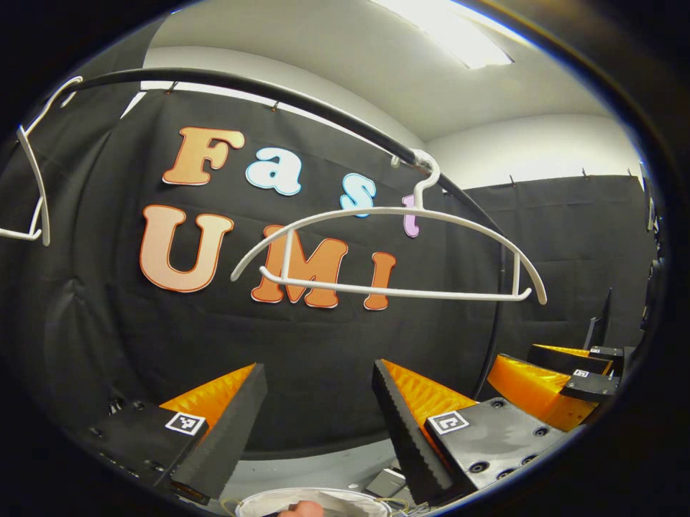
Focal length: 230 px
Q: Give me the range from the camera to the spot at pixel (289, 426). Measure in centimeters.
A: 71.2
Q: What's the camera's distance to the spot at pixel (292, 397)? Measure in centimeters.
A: 73.0
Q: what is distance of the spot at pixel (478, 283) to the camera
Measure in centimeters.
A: 99.6
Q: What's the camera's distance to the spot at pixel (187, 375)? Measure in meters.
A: 0.572
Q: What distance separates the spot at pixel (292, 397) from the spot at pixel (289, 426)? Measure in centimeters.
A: 19.9
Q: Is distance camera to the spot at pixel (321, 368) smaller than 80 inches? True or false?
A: True
